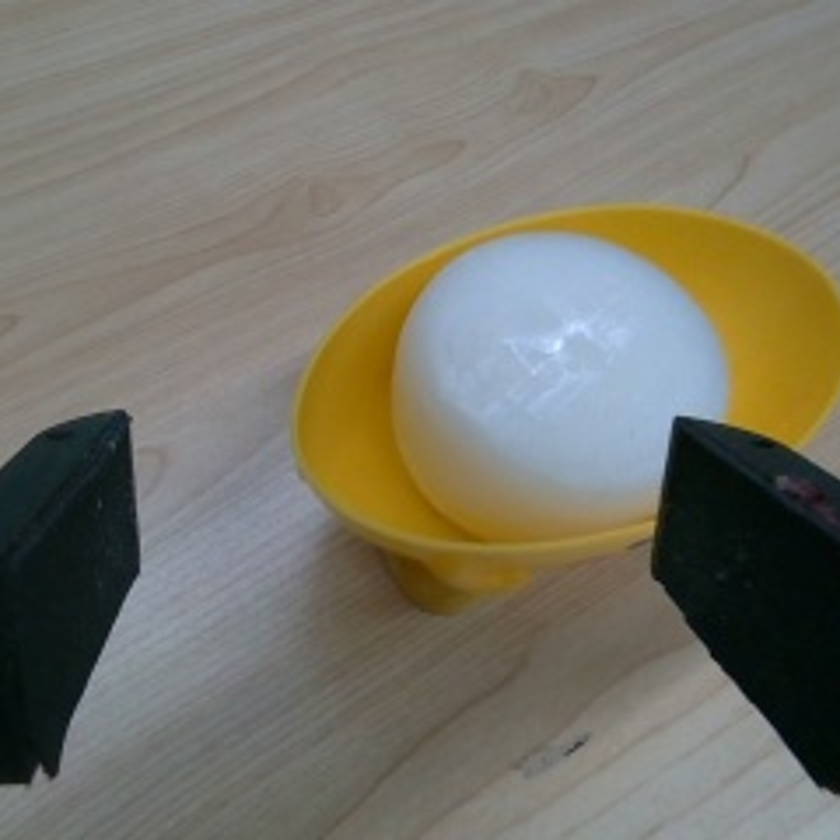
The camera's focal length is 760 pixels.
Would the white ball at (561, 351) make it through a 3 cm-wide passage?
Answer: No.
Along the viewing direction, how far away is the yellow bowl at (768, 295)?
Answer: 17.4 cm.
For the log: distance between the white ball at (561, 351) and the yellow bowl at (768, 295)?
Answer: 6.8 cm.
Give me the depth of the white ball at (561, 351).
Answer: 14.3 cm.
